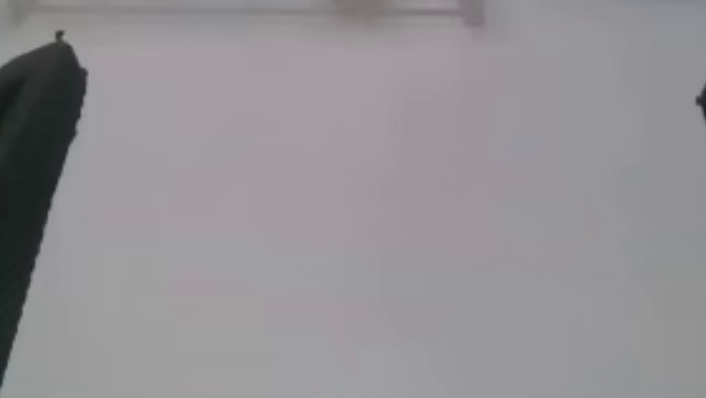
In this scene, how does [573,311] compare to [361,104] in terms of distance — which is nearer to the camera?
[573,311]

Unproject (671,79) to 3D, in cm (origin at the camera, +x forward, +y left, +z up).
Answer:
(37.9, -14.7, 5.6)

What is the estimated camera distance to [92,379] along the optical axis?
0.872ft

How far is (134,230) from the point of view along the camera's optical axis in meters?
0.308

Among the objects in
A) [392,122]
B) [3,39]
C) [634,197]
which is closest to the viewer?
[634,197]

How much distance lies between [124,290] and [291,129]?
10.1 centimetres

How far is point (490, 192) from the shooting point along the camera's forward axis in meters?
0.325

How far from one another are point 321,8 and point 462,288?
180 millimetres

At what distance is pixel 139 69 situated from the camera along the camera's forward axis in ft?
1.229

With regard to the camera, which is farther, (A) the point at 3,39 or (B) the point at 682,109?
(A) the point at 3,39

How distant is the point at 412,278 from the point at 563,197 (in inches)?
2.90

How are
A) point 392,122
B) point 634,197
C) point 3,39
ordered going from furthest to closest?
point 3,39
point 392,122
point 634,197

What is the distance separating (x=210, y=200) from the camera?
320mm

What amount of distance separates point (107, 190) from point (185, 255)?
0.048m

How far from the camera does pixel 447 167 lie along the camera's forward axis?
1.099 ft

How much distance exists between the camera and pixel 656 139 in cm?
34.9

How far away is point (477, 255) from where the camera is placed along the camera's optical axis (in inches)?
11.98

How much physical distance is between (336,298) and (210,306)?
0.044 m

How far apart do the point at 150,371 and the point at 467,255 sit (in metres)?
0.118

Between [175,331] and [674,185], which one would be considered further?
[674,185]

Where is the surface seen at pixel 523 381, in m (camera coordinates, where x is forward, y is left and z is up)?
(0.270, -0.054, -0.058)

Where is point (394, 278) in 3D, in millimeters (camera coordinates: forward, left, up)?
(296, -14, -28)

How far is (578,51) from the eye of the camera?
0.394 m
